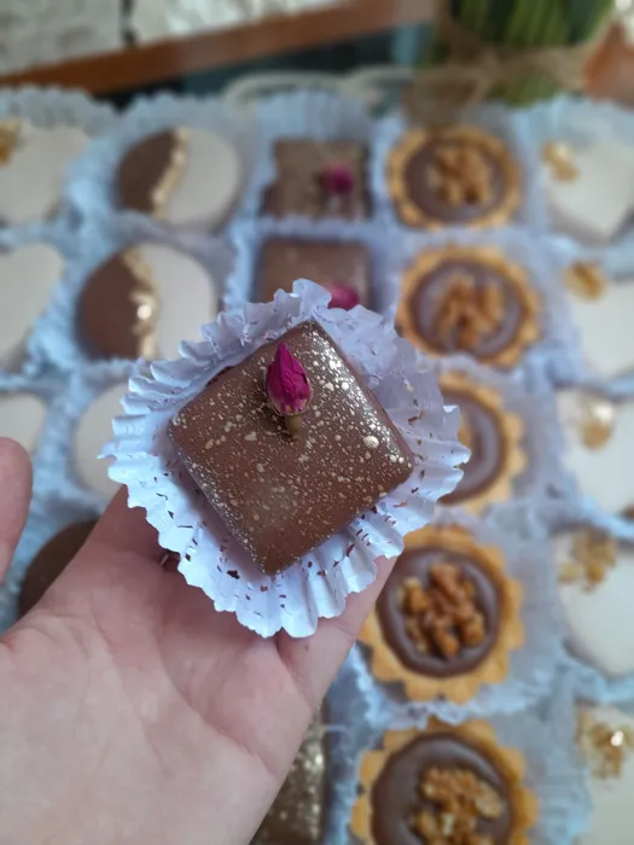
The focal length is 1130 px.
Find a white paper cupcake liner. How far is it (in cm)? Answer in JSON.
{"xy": [198, 517], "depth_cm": 23.2}
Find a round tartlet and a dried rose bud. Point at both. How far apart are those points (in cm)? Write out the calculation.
Round tartlet: pixel (445, 617), depth ≈ 26.7 cm
Dried rose bud: pixel (288, 388), depth ≈ 21.9 cm
Difference across the image ≈ 6.4 cm
Depth difference = 26.7 - 21.9 = 4.8 cm
Total distance = √(difference across the image² + depth difference²) = √(6.4² + 4.8²) = 8.0 cm
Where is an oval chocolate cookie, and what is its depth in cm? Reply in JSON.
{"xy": [145, 303], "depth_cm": 30.4}
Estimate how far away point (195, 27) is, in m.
0.358
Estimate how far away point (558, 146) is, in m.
0.342
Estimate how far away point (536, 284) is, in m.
0.322
